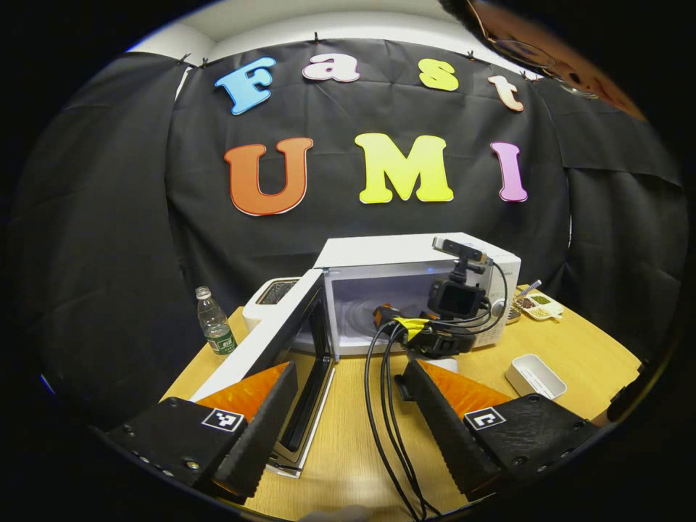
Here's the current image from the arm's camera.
Pixel (394, 237) nearer to the lens than pixel (355, 399)? Write 1 for yes and 0 for no.

0

Judging from the image, how far is pixel (275, 361) from pixel (354, 135)? Answer in cm.

77.4 cm

Pixel (394, 237) and pixel (343, 315): distance? Answer in cm.

26.3 cm

Where along the depth axis is pixel (354, 135), counting from the camera? Answer in cm.

68.3 cm

